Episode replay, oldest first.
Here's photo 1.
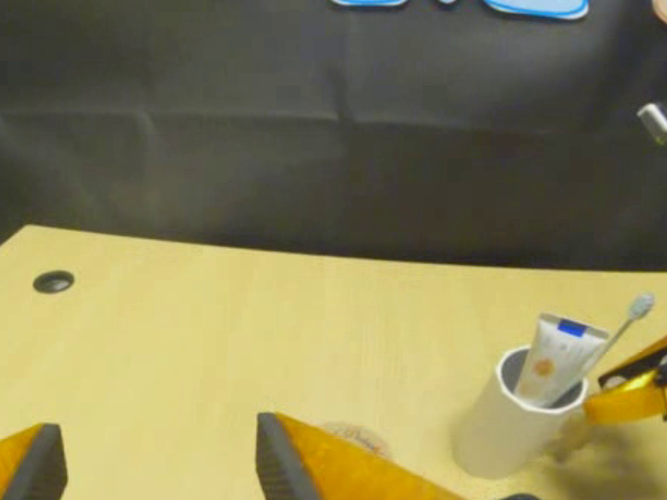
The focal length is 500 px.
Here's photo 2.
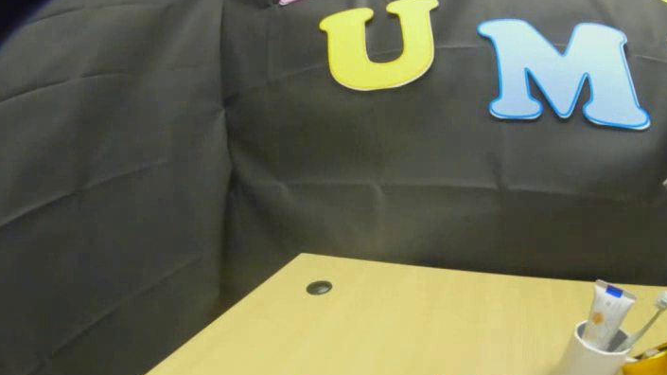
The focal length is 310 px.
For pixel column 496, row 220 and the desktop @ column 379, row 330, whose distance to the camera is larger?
Pixel column 496, row 220.

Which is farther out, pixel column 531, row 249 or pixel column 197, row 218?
Pixel column 197, row 218.

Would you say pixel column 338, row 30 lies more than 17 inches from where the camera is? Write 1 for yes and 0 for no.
1

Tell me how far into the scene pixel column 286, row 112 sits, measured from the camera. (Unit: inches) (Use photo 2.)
36.1 inches.

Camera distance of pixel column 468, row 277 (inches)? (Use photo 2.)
24.5 inches.

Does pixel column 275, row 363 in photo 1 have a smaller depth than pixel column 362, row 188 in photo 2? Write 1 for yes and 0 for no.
1

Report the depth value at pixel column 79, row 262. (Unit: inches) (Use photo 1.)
25.8 inches.

